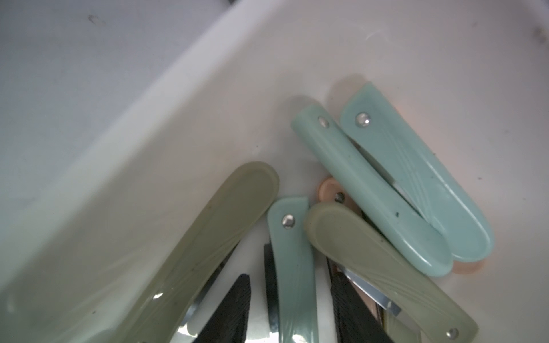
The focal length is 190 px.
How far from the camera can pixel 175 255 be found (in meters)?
0.077

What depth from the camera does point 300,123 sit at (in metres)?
0.085

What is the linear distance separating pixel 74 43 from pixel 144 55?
2.6 centimetres

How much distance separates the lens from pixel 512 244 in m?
0.096

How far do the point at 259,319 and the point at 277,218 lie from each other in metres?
0.048

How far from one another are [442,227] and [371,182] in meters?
0.040

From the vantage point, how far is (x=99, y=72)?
8.1cm

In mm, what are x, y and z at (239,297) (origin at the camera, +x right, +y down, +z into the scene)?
(-18, 47, 77)

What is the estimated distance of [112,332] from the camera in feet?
0.251

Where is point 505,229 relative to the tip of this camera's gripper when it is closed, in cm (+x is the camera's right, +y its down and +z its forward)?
(11.1, -2.3, 0.1)

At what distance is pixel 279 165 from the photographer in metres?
0.094

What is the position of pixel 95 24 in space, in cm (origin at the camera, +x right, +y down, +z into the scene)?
(-7.9, -5.8, 8.1)

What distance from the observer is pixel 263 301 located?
3.64 inches

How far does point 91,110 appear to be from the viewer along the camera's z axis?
81 mm

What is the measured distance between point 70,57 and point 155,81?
32 millimetres

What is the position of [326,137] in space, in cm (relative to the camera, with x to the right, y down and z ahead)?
(1.9, -1.4, 8.4)

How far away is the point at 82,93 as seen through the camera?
0.262 feet

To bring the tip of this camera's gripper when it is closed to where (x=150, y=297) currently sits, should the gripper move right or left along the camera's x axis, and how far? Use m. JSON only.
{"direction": "left", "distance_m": 0.052}

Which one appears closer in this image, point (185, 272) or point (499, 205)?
point (185, 272)

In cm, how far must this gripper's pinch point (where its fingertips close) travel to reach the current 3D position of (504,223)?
11.4

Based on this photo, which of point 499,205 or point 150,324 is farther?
point 499,205

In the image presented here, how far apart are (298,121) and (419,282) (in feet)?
0.288

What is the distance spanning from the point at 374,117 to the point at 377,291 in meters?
0.073
